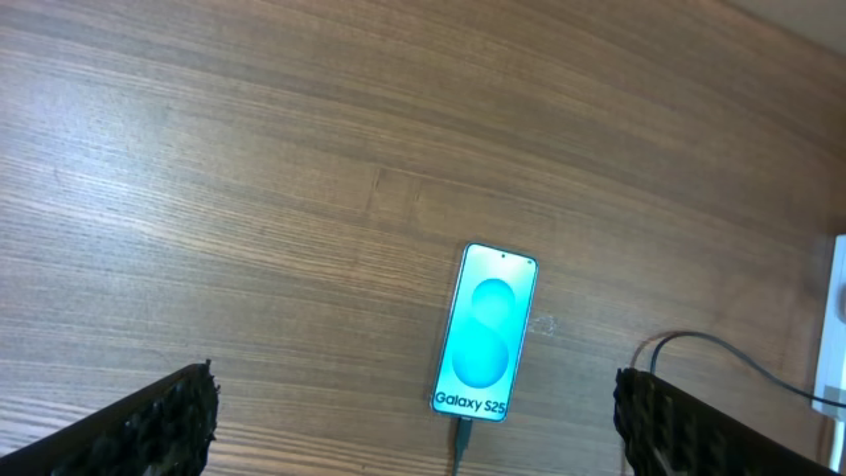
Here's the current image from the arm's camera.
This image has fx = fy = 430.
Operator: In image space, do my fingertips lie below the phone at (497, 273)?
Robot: yes
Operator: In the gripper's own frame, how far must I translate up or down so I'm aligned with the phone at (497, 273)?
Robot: down 12.0 cm
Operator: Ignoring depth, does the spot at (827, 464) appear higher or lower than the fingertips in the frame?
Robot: lower
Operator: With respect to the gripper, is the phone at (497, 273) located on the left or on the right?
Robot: right
